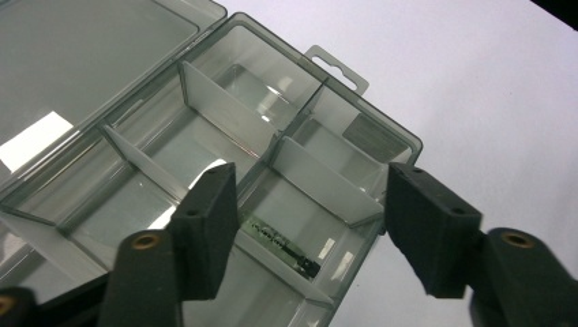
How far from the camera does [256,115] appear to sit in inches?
5.79

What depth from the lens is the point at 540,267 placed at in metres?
0.06

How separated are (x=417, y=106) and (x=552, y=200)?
120 millimetres

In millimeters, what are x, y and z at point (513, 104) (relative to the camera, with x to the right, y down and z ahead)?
(185, -49, 242)

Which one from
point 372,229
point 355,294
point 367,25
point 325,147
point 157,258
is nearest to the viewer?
point 157,258

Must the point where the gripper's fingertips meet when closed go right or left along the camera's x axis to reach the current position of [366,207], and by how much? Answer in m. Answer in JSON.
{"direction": "right", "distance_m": 0.029}

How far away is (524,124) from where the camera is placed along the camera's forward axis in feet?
0.78

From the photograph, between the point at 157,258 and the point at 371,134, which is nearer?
the point at 157,258

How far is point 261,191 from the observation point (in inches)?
6.90

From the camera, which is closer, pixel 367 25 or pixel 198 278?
pixel 198 278

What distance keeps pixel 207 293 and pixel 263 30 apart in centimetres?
15.0

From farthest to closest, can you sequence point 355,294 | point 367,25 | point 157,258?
point 367,25
point 355,294
point 157,258

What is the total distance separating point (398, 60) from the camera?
234mm

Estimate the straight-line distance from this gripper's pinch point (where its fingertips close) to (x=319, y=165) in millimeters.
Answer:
33

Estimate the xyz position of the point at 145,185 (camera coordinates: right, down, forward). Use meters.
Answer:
(-0.081, 0.012, 0.166)

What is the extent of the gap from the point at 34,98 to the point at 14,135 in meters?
0.02

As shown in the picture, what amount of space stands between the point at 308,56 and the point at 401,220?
4.68 inches

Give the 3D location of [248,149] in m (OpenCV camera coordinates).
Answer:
(-0.025, -0.009, 0.180)

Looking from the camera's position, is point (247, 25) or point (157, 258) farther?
point (247, 25)

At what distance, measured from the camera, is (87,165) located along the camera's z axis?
6.39 inches

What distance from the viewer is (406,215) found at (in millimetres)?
88

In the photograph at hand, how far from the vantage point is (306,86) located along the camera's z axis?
0.18 metres

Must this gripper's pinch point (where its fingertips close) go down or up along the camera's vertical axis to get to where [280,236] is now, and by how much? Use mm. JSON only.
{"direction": "down", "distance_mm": 34}

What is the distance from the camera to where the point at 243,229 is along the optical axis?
0.548ft

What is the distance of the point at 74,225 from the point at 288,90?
5.64 inches

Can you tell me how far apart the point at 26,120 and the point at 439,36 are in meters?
0.30

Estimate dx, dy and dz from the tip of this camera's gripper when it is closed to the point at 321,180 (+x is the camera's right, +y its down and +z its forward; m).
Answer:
(0.007, 0.001, 0.043)
